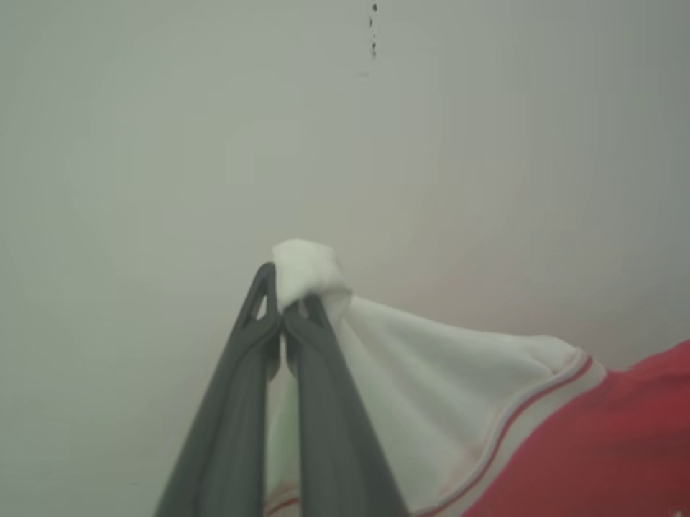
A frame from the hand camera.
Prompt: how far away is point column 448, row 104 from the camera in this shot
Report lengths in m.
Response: roughly 0.392 metres

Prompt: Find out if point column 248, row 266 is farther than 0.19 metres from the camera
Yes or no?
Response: yes

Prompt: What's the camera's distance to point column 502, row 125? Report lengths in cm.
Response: roughly 41.7 centimetres

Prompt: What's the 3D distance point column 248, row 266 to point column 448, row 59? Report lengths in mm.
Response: roughly 302 millimetres

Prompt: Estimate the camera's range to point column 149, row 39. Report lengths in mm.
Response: roughly 288 millimetres

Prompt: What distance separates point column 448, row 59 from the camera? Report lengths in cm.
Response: roughly 38.0 centimetres

